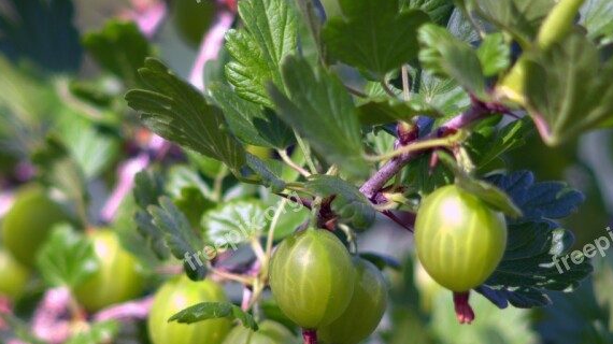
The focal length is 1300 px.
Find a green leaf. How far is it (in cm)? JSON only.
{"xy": [598, 87], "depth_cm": 20.6}
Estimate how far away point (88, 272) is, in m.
0.321
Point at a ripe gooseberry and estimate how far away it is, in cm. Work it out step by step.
Position in the image: (459, 242)
Edge pixels: (451, 184), (470, 321)
Span in the image = √((470 − 451)² + (321 − 184)²) = 138 px
Physical span ≈ 2.4 cm
Depth = focal length × physical span / span in the image = 1300 × 2.4 / 138 = 22.6 cm
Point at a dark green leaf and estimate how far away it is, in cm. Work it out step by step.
Position in the image: (184, 115)
Edge pixels: (139, 73), (243, 163)
Span in the image = √((243 − 139)² + (163 − 73)²) = 138 px
Physical span ≈ 2.5 cm
Depth = focal length × physical span / span in the image = 1300 × 2.5 / 138 = 23.6 cm
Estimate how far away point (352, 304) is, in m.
0.246
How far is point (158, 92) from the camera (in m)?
0.240
